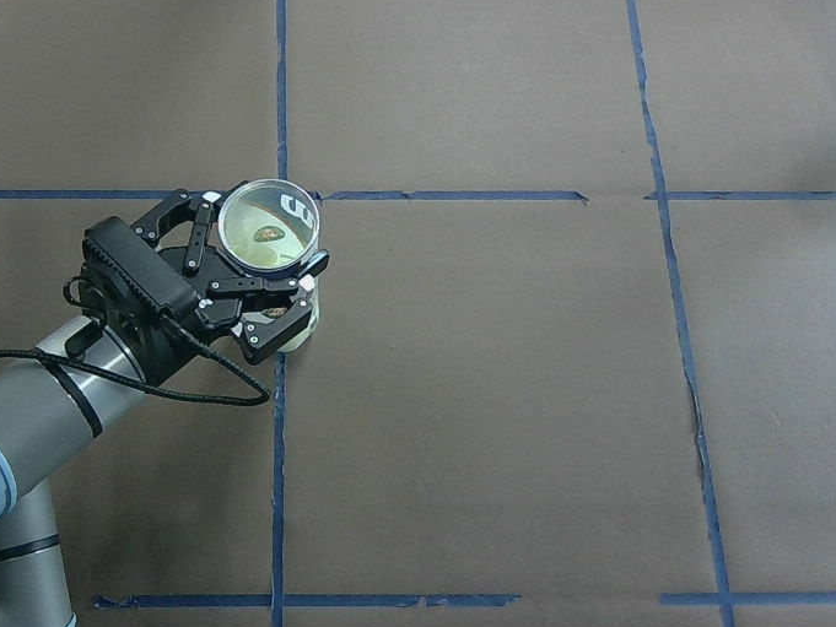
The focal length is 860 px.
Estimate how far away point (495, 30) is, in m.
0.976
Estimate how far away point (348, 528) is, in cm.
78.0
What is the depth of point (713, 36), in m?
0.976
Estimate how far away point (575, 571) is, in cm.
76.6
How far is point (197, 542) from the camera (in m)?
0.771
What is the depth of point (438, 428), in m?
0.813
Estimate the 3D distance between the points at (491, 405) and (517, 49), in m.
0.416
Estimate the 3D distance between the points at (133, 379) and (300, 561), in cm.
28.1
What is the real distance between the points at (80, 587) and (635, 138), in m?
0.724
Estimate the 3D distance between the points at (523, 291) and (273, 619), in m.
0.395
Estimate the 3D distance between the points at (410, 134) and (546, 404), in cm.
32.1
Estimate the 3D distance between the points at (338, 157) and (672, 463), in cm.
44.6
